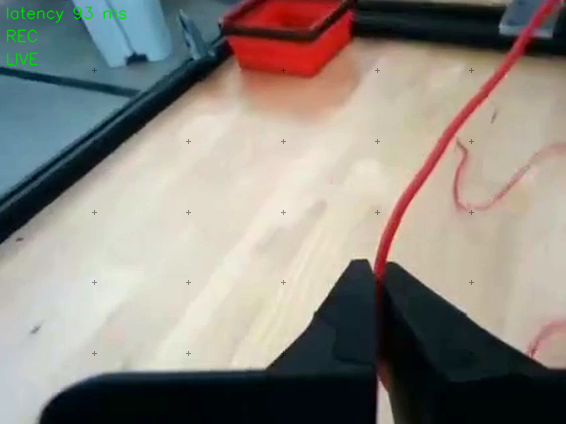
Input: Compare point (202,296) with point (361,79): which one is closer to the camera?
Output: point (202,296)
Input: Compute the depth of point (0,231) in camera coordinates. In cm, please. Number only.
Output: 34.5
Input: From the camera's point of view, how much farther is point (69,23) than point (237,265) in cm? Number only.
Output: 269.2
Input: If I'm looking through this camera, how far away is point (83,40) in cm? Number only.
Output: 272.5
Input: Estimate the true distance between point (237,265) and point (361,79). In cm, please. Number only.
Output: 23.9
